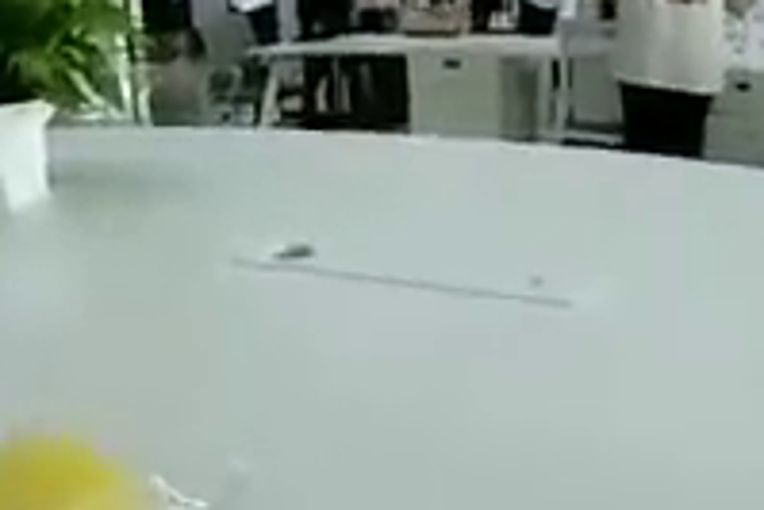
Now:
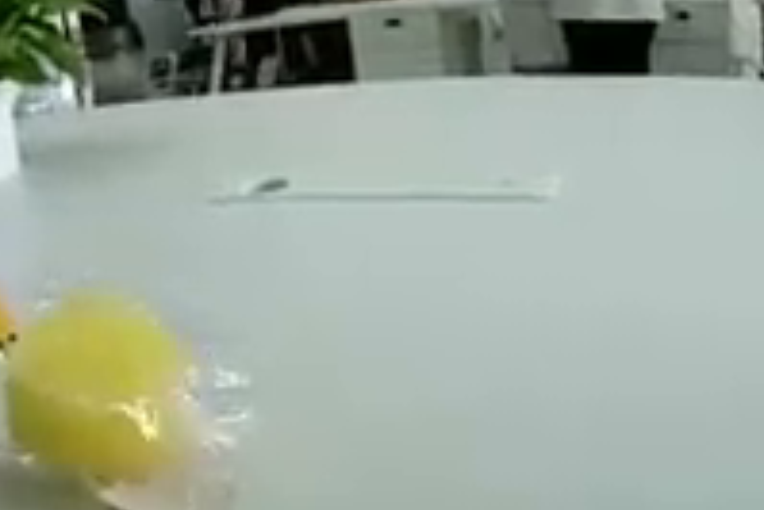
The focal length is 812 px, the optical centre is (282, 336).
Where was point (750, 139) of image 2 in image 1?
out of view
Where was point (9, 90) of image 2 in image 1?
[42, 110]
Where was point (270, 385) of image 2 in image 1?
[254, 496]
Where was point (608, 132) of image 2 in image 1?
[650, 223]
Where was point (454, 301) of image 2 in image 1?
[460, 417]
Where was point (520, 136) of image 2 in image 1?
[559, 218]
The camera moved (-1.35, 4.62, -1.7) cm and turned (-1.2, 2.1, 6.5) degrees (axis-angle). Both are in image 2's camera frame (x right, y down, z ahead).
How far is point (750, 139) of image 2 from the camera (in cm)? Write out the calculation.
Match in image 1: out of view, so can't triangulate
Depth by eye ≈ 74.9 cm
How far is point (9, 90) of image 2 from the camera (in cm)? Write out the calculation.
Match in image 1: (42, 110)
Lens distortion: too large to triangulate
Depth by eye ≈ 92.9 cm
